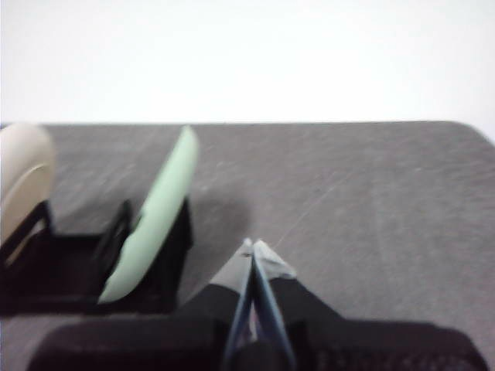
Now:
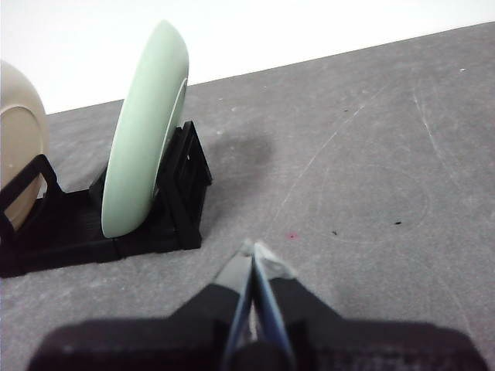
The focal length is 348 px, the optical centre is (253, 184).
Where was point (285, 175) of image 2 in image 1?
hidden
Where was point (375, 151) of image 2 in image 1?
[335, 241]
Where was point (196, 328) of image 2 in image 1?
on the gripper
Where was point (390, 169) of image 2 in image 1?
[344, 263]
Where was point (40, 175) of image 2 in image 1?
[38, 217]
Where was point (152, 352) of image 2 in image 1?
on the gripper
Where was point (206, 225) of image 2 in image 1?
[183, 293]
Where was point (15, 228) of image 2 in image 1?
[10, 267]
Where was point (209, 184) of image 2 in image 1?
[190, 247]
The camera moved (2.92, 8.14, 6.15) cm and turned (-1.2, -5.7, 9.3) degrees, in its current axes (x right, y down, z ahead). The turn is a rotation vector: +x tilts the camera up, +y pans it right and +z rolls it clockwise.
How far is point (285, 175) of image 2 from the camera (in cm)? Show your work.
Match in image 1: hidden, so can't triangulate
Depth by eye ≈ 39.1 cm
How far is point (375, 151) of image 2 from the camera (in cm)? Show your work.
Match in image 1: (335, 241)
Lens distortion: small
Without the rotation = (335, 241) rotated by (1.2, 5.7, -9.3) degrees = (380, 218)
Shift in y = 218 - 151 = 67 px
Pixels from centre = 218 - 184 = 34 px
Depth = (focal length · move down - pixels from centre · move ahead) / shift = (348 · 8.14 - 34 · 6.15) / 67 = (2832.72 - 209.1) / 67 = 2623.62 / 67 = 39.2 cm
